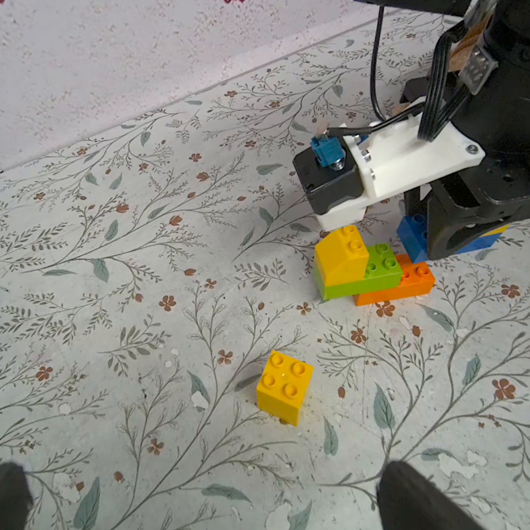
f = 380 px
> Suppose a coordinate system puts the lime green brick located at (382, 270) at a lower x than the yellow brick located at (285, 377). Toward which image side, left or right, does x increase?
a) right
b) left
b)
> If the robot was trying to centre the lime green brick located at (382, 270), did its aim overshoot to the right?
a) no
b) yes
a)
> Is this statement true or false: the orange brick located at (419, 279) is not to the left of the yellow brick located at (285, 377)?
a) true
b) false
a)
